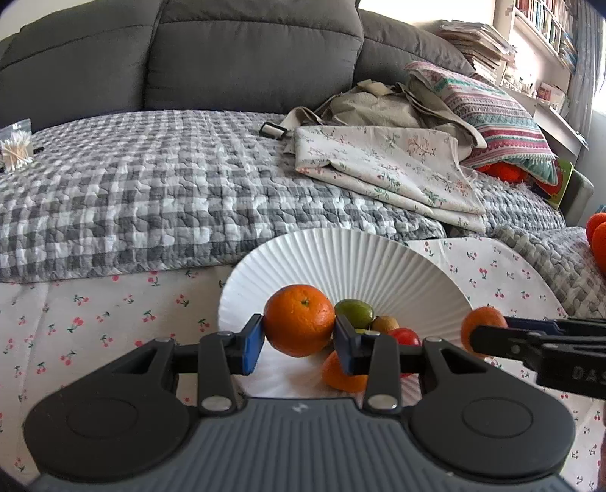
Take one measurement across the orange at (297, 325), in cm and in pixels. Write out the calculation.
Real size ~ 3.8 cm
Edge pixels: (294, 356), (302, 284)
Size in the image = sqrt((302 - 294)**2 + (356 - 284)**2) = 72 px
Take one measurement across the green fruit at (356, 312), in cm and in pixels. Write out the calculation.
Real size ~ 3.2 cm
Edge pixels: (339, 300), (371, 323)
Size in the image = sqrt((371 - 339)**2 + (323 - 300)**2) = 39 px
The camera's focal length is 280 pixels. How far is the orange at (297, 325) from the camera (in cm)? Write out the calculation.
Distance = focal length * real size / size in the image = 280 * 3.8 / 72 = 14.8 cm
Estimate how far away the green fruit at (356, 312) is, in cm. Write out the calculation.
Distance = focal length * real size / size in the image = 280 * 3.2 / 39 = 23.0 cm
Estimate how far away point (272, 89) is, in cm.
62.6
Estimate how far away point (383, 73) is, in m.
0.702
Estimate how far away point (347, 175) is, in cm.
34.0
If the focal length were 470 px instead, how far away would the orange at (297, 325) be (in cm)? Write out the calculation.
Distance = focal length * real size / size in the image = 470 * 3.8 / 72 = 24.8 cm
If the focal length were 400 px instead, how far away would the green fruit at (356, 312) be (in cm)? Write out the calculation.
Distance = focal length * real size / size in the image = 400 * 3.2 / 39 = 32.8 cm
